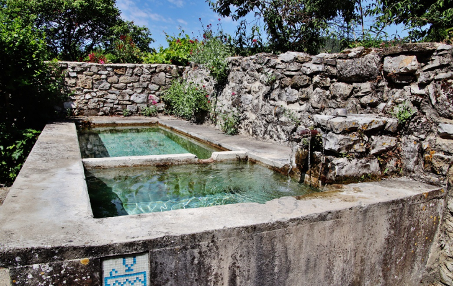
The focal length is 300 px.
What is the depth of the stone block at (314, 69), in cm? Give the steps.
Opposite edges: (300, 69), (324, 66)
Physical size ≈ 34.5 cm
Apparent size = √((324 − 300)² + (69 − 66)²) = 24 px
Distance = focal length × physical size / apparent size = 300 × 34.5 / 24 = 431.2 cm
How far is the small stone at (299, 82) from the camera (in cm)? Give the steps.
Opposite edges: (290, 82), (310, 80)
Physical size ≈ 29.8 cm
Apparent size = √((310 − 290)² + (82 − 80)²) = 20 px
Distance = focal length × physical size / apparent size = 300 × 29.8 / 20 = 447.0 cm
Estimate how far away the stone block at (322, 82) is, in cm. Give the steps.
Opposite edges: (312, 81), (330, 81)
Physical size ≈ 25.1 cm
Apparent size = 330 − 312 = 18 px
Distance = focal length × physical size / apparent size = 300 × 25.1 / 18 = 418.3 cm
